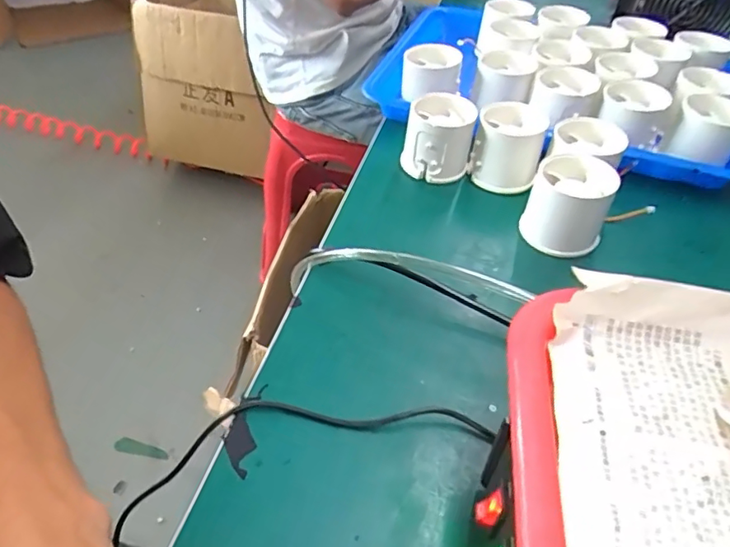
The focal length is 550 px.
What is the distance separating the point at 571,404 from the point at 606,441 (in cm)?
1.7

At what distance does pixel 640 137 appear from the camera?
46.7 centimetres

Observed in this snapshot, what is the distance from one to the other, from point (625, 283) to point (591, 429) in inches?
2.43

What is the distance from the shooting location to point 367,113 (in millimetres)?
965

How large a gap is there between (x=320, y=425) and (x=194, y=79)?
1346mm

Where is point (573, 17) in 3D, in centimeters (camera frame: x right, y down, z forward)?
(22.0, -27.1, 58.5)

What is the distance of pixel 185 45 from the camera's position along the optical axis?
4.505 ft

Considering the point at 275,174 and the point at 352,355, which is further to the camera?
the point at 275,174

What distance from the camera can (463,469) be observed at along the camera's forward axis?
27.5 cm

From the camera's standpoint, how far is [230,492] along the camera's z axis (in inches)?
10.39

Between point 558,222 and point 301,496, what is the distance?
0.823 feet

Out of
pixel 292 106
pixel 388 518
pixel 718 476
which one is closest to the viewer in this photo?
pixel 718 476

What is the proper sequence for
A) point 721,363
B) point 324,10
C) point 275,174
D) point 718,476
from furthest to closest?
point 275,174, point 324,10, point 721,363, point 718,476

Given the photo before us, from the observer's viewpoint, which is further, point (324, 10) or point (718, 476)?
point (324, 10)

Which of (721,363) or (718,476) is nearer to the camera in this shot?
(718,476)

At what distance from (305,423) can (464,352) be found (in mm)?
103

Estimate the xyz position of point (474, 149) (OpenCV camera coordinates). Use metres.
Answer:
(0.088, -0.100, 0.443)

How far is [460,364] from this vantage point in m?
0.319

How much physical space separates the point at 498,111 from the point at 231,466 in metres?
0.332

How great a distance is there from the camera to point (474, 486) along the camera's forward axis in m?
0.270

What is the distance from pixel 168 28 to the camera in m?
1.363

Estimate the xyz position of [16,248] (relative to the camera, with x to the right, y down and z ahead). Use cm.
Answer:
(-21.1, -1.5, 32.4)

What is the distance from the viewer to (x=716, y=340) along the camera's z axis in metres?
0.225
